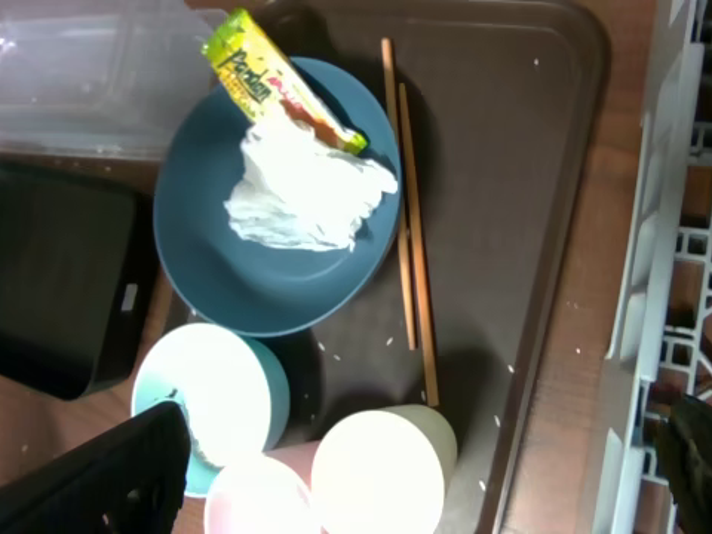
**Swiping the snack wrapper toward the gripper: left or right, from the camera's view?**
right

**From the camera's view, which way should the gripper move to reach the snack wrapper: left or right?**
left

